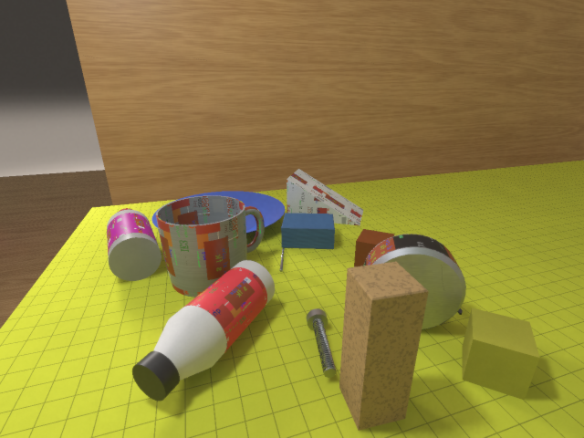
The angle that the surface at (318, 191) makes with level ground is 29°.
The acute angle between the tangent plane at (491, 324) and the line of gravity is 90°.
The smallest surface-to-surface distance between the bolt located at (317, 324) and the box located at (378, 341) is 0.6 cm.
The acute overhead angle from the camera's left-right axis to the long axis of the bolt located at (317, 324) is 85°.
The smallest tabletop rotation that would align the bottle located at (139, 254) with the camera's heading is 29°.
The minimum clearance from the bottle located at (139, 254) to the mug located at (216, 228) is 1.0 cm.
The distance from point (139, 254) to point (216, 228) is 11.5 cm.
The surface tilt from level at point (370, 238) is 1°.
